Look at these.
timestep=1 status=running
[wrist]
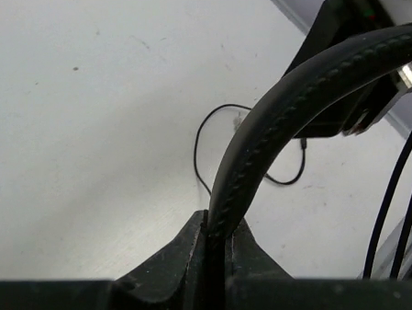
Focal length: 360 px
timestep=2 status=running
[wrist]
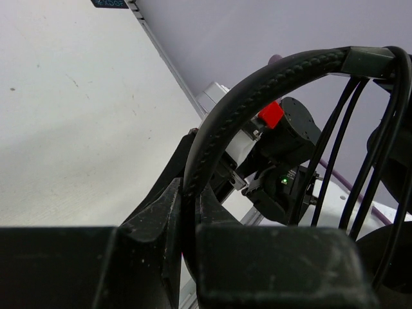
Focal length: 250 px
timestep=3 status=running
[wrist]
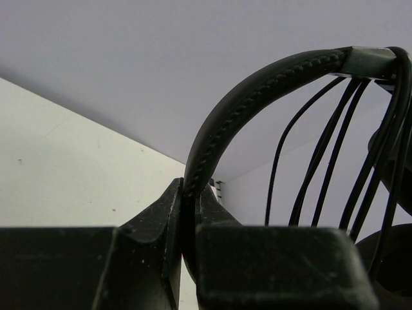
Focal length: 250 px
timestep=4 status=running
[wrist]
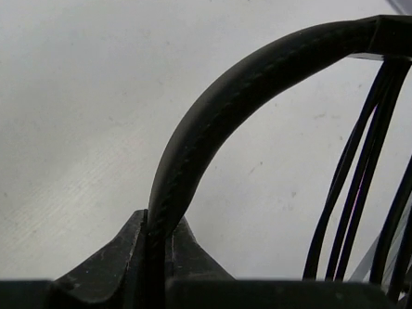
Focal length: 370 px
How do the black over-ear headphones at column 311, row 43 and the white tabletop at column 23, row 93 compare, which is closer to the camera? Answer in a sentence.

The nearer one is the black over-ear headphones.

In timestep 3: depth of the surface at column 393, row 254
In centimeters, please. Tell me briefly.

15.1 cm, roughly.

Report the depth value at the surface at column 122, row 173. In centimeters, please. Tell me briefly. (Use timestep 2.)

Estimated at 51.1 cm.

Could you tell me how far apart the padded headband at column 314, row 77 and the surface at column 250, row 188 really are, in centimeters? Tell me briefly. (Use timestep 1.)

Estimated: 3.7 cm.

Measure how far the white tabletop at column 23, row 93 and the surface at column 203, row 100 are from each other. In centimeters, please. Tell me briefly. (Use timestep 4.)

Somewhere around 26.4 cm.

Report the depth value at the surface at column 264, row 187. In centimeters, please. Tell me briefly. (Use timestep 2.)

31.1 cm.

